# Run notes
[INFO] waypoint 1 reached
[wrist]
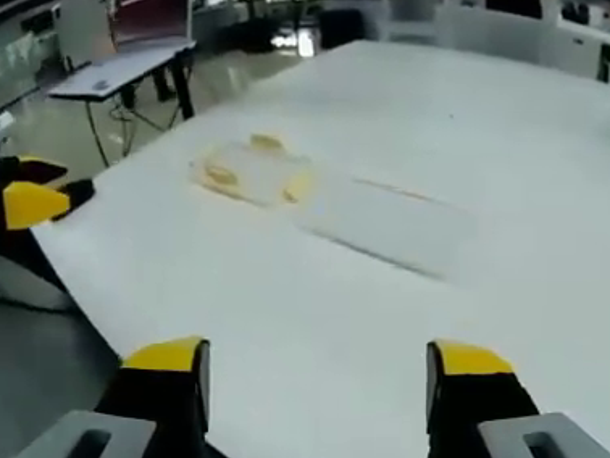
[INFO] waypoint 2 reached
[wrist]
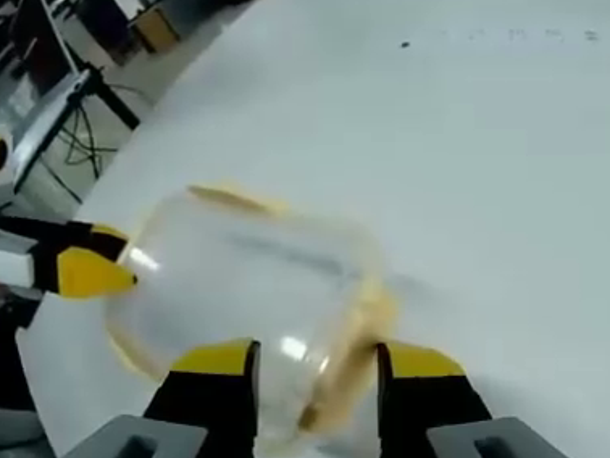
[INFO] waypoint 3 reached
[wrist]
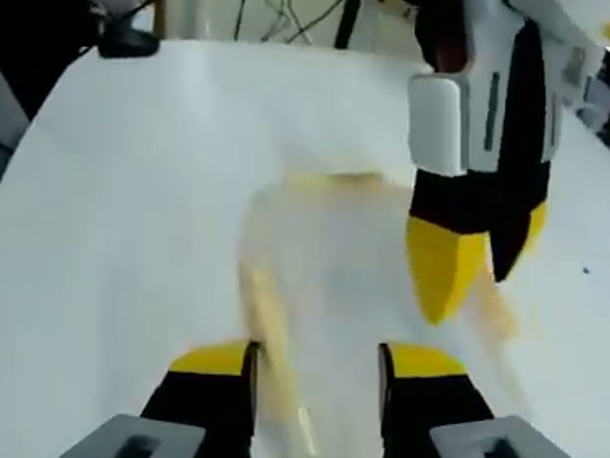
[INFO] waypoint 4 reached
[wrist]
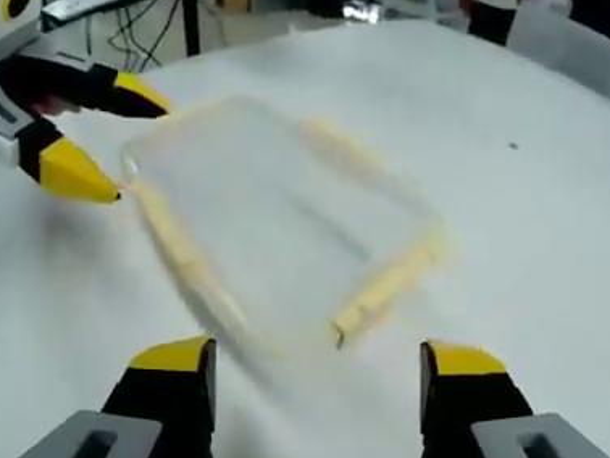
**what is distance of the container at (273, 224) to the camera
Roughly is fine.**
~24 cm.

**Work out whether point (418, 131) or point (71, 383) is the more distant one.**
Point (418, 131).

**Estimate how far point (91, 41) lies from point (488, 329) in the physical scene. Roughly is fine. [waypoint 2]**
~599 cm.

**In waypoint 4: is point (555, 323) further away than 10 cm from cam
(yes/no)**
Yes.

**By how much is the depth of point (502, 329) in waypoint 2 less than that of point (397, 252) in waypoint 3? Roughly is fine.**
11 cm.

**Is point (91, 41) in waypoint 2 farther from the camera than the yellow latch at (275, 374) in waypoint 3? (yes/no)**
Yes.

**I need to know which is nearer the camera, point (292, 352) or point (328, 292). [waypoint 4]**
Point (292, 352).

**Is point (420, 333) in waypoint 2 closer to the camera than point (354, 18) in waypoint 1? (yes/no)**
Yes.

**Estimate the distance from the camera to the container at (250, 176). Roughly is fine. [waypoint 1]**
~47 cm.

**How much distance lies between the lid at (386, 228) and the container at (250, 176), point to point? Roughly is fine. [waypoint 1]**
~21 cm.

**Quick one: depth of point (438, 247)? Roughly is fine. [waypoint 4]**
~23 cm.

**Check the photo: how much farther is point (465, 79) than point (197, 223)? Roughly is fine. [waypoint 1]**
~29 cm.

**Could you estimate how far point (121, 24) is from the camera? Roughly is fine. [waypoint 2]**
~422 cm.

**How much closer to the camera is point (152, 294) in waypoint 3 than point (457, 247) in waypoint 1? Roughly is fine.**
12 cm.

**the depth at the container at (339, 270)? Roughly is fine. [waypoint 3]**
~24 cm.

